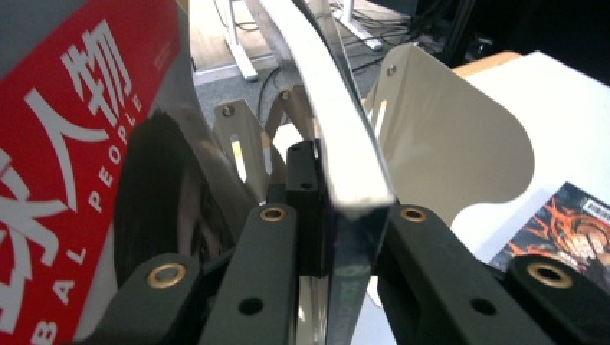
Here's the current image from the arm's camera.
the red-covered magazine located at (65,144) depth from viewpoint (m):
0.09
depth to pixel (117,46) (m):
0.11
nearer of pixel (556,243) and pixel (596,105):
pixel (556,243)
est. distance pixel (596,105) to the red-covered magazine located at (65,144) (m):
0.64
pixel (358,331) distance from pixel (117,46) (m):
0.27
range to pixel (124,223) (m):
0.11
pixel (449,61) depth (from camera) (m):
1.64
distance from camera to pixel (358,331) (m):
0.27
